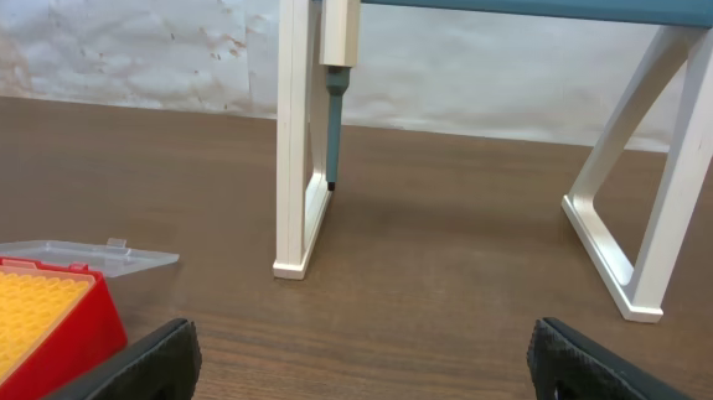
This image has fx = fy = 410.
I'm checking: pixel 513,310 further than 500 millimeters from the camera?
no
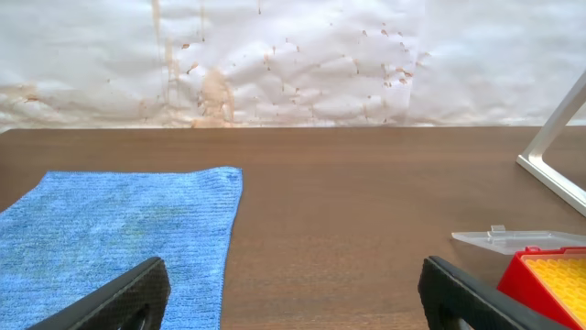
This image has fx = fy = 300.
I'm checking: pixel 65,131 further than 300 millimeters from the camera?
yes
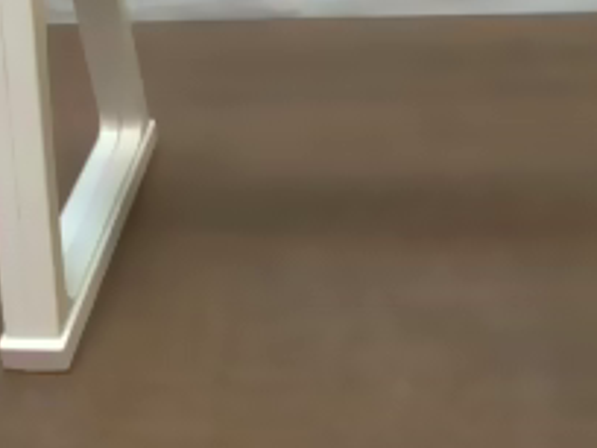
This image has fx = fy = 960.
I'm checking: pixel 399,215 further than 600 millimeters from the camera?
no
